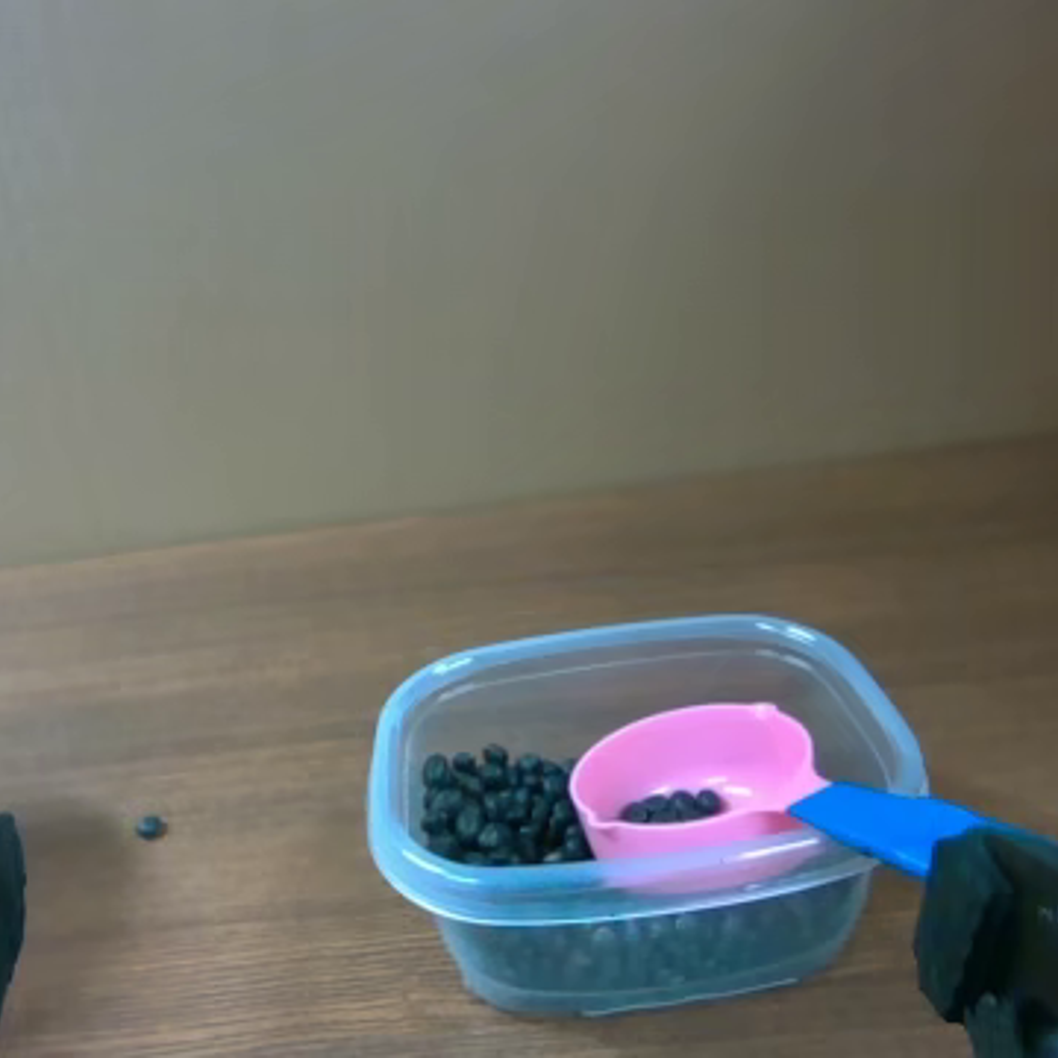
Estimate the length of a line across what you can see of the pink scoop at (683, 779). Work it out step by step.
Real size ≈ 7.7 cm
Endpoints: (571, 798), (812, 758)
Apparent size = sqrt((812 - 571)^2 + (798 - 758)^2) = 244 px
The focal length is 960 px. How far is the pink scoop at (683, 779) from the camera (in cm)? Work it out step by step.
Distance from the camera = focal length * real size / apparent size = 960 * 7.7 / 244 = 30.3 cm
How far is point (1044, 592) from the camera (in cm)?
46.5
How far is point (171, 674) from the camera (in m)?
0.489
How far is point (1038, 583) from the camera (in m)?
0.474
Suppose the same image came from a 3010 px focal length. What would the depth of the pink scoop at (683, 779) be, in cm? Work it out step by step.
Distance from the camera = focal length * real size / apparent size = 3010 * 7.7 / 244 = 95.0 cm
